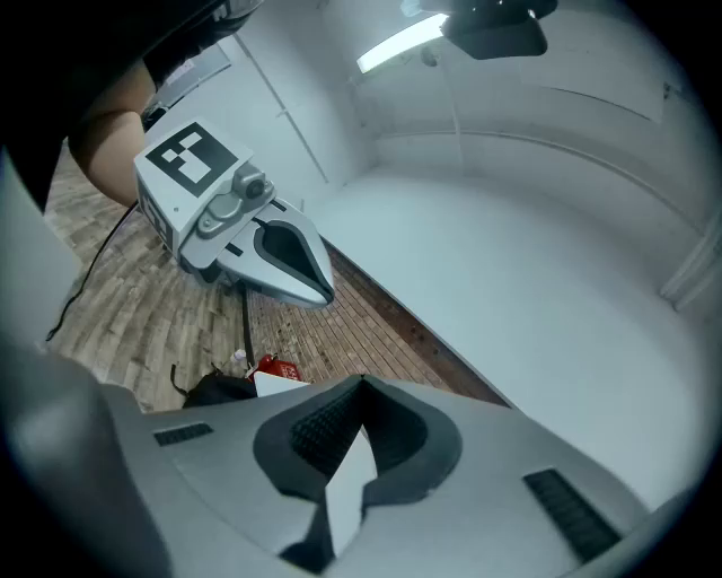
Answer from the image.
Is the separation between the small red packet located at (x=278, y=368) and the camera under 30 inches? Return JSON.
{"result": false}

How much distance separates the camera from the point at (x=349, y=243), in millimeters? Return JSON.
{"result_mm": 1605}

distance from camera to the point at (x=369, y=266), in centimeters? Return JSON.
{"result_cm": 131.4}

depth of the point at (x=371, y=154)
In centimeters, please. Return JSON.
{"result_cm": 254.6}

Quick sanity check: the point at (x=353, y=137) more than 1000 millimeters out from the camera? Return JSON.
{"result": true}

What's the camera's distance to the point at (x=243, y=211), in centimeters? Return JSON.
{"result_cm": 12.0}

